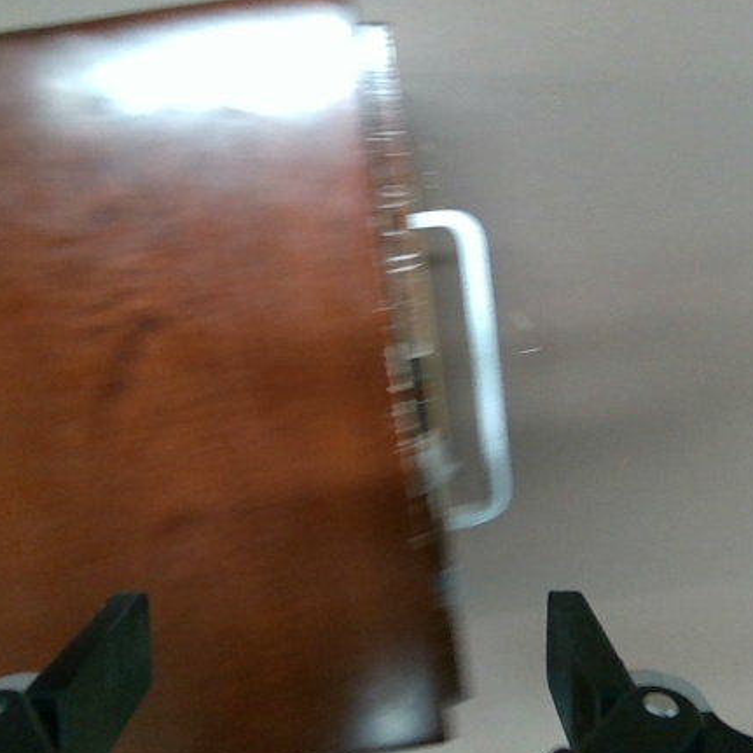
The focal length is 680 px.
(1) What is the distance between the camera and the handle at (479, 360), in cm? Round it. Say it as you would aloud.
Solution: fifty centimetres
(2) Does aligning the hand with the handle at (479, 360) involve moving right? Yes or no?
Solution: yes
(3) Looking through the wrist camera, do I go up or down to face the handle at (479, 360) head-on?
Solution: up
